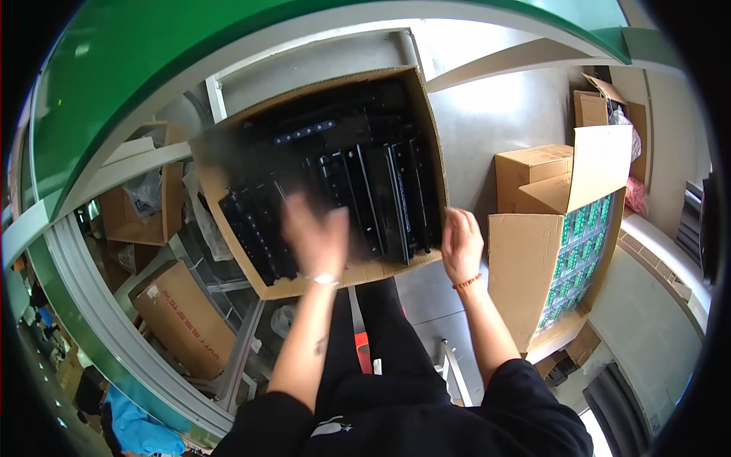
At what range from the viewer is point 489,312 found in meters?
0.321

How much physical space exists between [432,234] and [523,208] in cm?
51.8

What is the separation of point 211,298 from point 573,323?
1862 mm

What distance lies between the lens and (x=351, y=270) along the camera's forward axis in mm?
548

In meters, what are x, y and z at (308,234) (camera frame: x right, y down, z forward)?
(-0.082, 0.006, 0.351)

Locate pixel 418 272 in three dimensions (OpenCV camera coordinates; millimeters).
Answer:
(290, 218, 1174)

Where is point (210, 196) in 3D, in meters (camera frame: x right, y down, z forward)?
(-0.319, -0.073, 0.413)

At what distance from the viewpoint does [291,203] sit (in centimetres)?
36.8

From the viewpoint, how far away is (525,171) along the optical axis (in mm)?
694

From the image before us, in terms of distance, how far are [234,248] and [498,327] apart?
0.537m

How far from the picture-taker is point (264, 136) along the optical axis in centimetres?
42.2

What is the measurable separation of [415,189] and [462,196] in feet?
2.030

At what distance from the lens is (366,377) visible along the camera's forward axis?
455 mm

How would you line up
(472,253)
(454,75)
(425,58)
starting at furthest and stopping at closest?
(425,58), (454,75), (472,253)

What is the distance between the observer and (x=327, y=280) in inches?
13.24

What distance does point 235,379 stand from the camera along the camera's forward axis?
500mm

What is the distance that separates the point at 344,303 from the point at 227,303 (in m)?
0.732

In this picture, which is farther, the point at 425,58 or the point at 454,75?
the point at 425,58

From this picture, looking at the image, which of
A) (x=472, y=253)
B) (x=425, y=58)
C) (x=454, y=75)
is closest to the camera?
(x=472, y=253)

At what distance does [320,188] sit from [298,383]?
14.74 inches

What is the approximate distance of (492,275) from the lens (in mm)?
698

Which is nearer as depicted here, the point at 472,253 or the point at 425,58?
the point at 472,253
